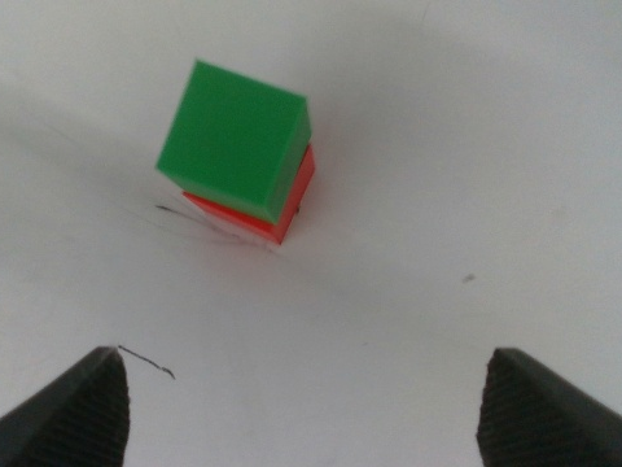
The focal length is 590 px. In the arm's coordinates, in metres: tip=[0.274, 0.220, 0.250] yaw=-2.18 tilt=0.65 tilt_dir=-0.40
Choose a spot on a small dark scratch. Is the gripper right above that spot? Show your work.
Small dark scratch: at (147, 361)
Going straight down, the gripper lands at: (345, 395)
Gap right in the image: about -0.117 m
Gap up in the image: about 0.018 m
Image right, in the arm's axes = (cos(yaw), sin(yaw)) = (cos(-2.18), sin(-2.18)) = (-0.572, -0.820)
Image up, in the arm's axes = (-sin(yaw), cos(yaw)) = (0.820, -0.572)
Move = gap right * image right + gap up * image up = -0.117 * (-0.572, -0.820) + 0.018 * (0.820, -0.572) = (0.082, 0.086) m
Target = tip + move = (0.274, 0.220) + (0.082, 0.086) = (0.356, 0.306) m
Length of the move = sqrt(0.082^2 + 0.086^2) = 0.119 m
Lined up (within 0.02 m)? 0.119 >= 0.02, so no
